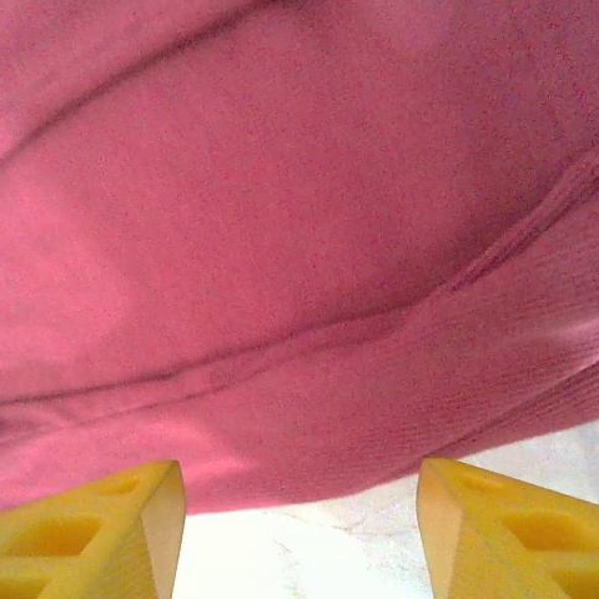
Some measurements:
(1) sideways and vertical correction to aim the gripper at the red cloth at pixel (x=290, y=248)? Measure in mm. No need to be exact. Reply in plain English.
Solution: To center the red cloth on the tool axis, the gripper moves 2 millimeters to the left and 19 millimeters up.
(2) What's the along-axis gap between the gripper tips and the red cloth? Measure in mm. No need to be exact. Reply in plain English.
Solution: The along-axis distance from the fingertips to the red cloth works out to 78 millimeters.
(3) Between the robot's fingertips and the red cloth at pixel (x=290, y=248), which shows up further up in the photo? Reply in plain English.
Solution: In the photo, the red cloth at pixel (x=290, y=248) appears further up.
